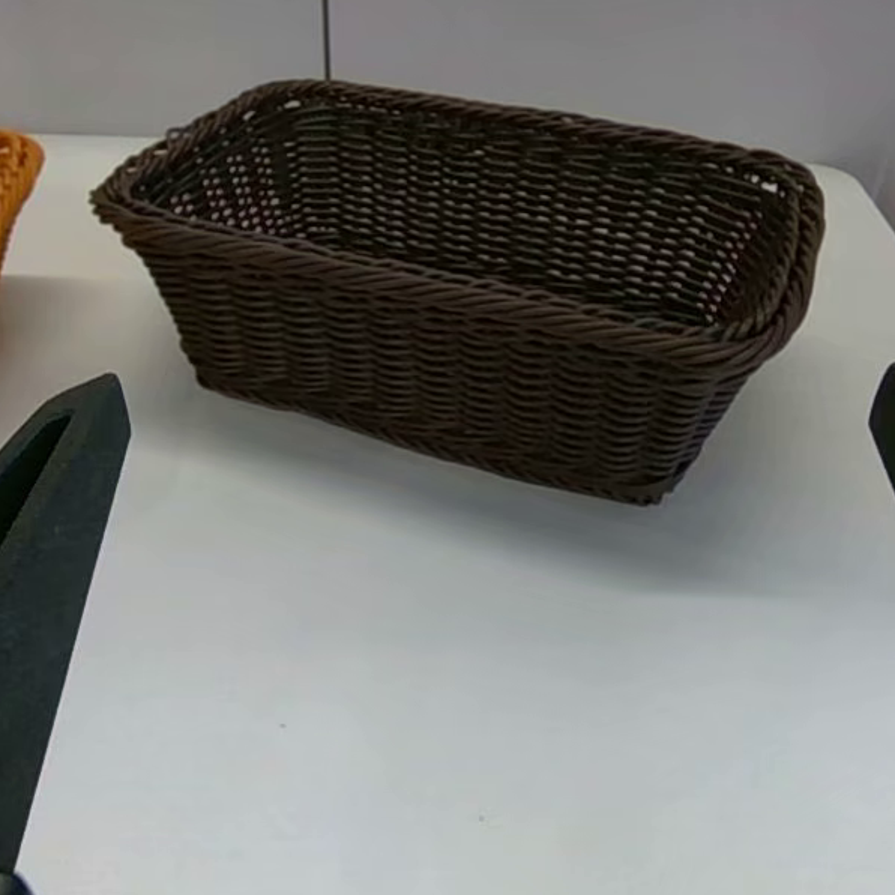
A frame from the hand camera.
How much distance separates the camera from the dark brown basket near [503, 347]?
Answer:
It's 13.7in away.
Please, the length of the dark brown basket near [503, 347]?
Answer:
That's around 10.5in.
